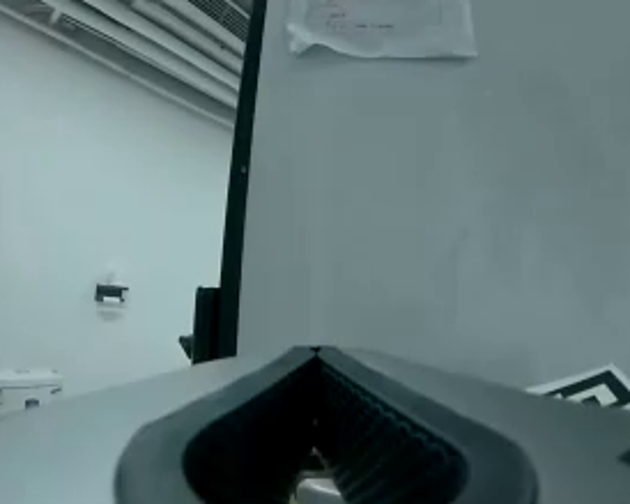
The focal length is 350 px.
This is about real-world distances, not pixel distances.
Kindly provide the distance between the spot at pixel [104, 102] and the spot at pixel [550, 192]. 2.15 m
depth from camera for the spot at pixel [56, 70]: 1.43 m.
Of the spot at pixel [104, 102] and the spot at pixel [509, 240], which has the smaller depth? The spot at pixel [509, 240], by the look of it.
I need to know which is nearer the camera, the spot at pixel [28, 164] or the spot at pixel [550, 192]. Going with the spot at pixel [550, 192].
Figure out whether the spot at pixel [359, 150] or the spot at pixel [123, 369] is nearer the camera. It looks like the spot at pixel [359, 150] is nearer.
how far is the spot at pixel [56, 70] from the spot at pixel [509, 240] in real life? Best guess: 2.15 m.
